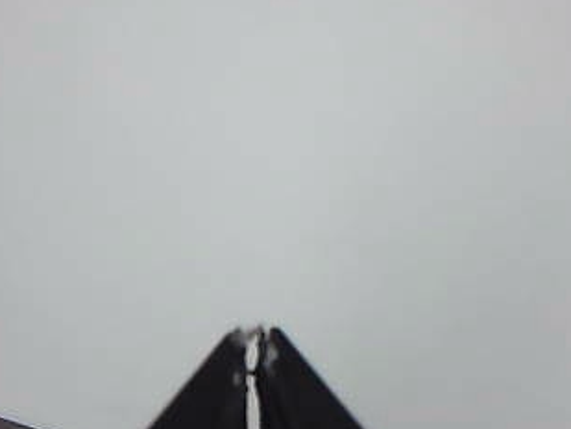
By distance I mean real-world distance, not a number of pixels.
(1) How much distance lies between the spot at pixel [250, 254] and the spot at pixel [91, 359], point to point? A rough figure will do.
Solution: roughly 18 centimeters
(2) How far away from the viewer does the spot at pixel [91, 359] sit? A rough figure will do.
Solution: roughly 78 centimeters
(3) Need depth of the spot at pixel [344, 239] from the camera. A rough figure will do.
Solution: roughly 85 centimeters
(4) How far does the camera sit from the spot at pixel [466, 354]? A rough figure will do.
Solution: roughly 91 centimeters
